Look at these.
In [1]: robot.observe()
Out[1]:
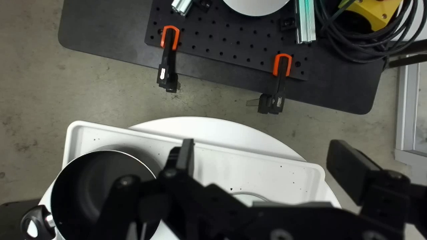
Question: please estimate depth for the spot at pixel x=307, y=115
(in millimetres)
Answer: 1390

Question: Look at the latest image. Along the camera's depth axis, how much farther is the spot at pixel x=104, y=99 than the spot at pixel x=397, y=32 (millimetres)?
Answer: 1101

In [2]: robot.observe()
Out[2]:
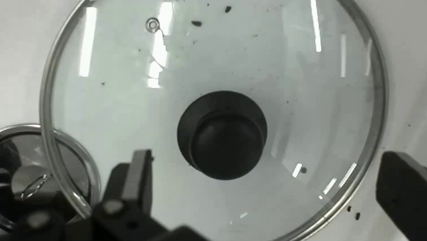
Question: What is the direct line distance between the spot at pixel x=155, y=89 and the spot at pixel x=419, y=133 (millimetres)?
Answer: 207

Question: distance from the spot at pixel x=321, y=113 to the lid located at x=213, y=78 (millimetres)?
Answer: 88

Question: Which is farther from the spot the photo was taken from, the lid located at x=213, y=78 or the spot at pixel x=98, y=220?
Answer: lid located at x=213, y=78

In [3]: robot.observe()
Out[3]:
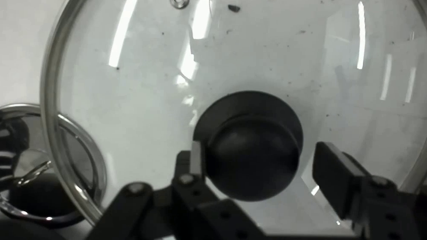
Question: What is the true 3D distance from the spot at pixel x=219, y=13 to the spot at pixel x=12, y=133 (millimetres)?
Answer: 164

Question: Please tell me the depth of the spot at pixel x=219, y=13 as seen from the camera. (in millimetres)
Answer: 188

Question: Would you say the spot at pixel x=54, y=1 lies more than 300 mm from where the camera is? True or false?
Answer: false

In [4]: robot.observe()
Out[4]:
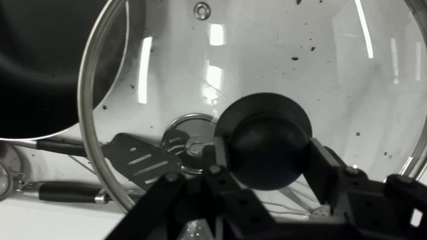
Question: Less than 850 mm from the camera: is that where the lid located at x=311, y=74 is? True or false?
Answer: true

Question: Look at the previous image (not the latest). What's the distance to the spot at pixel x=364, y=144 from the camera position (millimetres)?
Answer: 214

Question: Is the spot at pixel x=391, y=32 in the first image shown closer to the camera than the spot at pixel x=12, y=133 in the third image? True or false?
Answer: false

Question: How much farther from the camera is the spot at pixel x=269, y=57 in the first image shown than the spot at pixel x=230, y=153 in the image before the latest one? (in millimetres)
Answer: 289

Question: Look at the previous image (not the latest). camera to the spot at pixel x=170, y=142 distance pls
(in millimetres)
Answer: 217

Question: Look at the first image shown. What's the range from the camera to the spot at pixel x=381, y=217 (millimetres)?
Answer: 84

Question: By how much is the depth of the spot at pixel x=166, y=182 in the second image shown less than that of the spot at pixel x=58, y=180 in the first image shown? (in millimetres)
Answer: 260

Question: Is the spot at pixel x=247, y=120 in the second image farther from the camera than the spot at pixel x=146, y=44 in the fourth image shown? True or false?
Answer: false

